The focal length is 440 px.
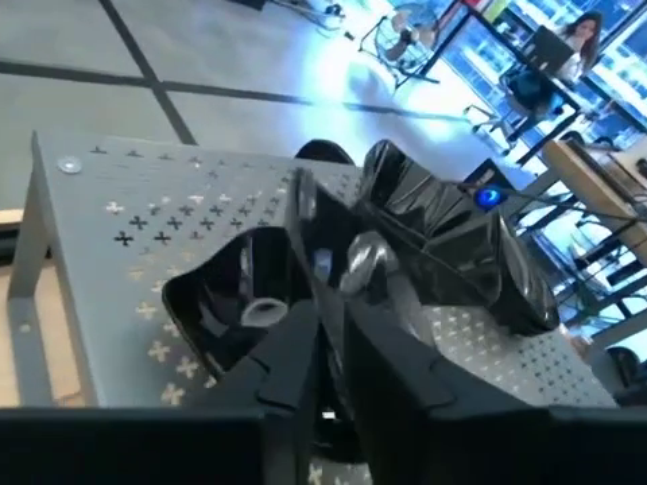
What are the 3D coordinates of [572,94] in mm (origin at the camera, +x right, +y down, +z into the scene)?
(1900, -1133, 3480)

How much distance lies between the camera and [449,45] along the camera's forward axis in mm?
4249

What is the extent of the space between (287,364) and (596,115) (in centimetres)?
416.0

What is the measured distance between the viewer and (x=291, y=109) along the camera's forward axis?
2500 mm

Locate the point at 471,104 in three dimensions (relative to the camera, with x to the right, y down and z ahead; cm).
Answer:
(137.9, -130.0, 421.8)

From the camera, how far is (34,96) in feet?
4.75

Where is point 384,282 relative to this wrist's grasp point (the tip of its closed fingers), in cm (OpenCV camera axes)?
(1.8, -0.7, 3.7)

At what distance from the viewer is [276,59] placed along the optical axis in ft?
9.27

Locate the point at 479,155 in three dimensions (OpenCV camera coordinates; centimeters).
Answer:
(135.2, -76.0, 392.5)

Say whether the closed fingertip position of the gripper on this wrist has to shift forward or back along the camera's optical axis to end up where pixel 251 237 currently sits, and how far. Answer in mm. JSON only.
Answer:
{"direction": "forward", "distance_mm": 29}

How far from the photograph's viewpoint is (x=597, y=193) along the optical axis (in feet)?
5.11

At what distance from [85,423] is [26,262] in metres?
0.24

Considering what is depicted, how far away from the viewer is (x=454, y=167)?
3.40m

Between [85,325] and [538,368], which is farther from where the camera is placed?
[538,368]

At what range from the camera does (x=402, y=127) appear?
10.974 feet

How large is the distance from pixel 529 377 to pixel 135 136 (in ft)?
5.46

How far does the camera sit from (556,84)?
347.2 centimetres

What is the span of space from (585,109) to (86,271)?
409.3 cm

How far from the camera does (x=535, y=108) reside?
3.66 meters

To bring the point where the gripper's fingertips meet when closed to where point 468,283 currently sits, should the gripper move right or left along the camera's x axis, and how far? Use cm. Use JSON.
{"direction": "right", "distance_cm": 6.9}

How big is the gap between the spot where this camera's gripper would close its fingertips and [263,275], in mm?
33

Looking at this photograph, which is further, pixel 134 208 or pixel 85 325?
pixel 134 208

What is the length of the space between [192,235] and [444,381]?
0.459 feet

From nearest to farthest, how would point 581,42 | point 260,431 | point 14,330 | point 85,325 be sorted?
point 260,431
point 85,325
point 14,330
point 581,42

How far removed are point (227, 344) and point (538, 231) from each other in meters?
2.95

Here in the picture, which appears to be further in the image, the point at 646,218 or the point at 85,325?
the point at 646,218

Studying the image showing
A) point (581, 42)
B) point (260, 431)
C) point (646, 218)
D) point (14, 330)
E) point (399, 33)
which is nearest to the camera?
point (260, 431)
